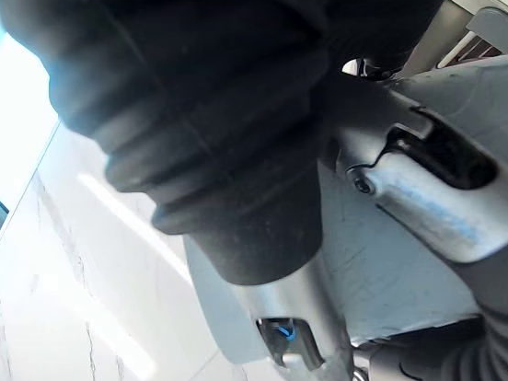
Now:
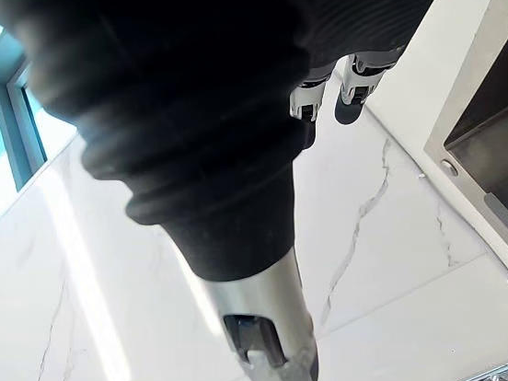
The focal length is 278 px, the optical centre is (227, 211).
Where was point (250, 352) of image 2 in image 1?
on the gripper
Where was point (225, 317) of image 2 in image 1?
on the gripper
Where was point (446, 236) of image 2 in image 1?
hidden
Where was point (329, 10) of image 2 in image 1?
on the gripper
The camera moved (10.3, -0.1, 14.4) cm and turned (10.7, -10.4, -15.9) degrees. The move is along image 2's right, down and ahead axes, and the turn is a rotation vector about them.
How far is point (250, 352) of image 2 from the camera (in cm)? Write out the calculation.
In image 1: it moves with the camera, so can't triangulate
Depth ≈ 6.9 cm
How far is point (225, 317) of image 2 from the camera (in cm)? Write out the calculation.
In image 1: it moves with the camera, so can't triangulate
Depth ≈ 7.1 cm
